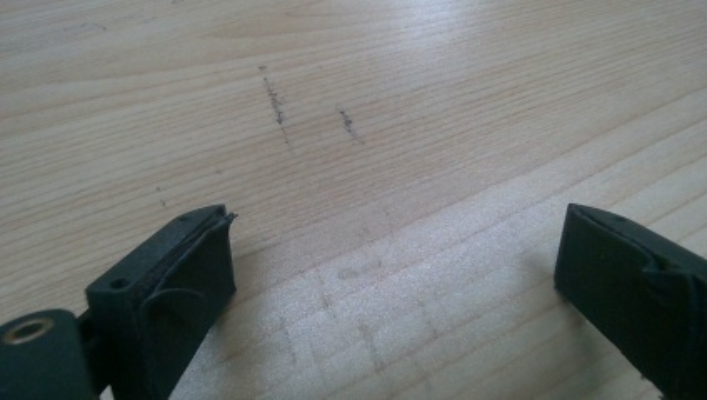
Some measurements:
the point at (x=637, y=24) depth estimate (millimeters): 146
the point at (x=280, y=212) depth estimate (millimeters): 109
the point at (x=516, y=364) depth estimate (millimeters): 89
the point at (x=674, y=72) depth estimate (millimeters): 134
